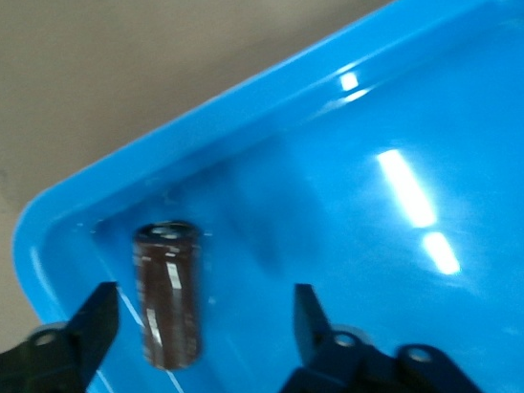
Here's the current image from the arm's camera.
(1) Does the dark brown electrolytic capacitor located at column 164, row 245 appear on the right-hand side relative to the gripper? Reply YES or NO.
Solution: NO
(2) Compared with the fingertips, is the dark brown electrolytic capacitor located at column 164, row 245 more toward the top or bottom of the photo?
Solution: top
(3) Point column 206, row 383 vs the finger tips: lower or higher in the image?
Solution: lower
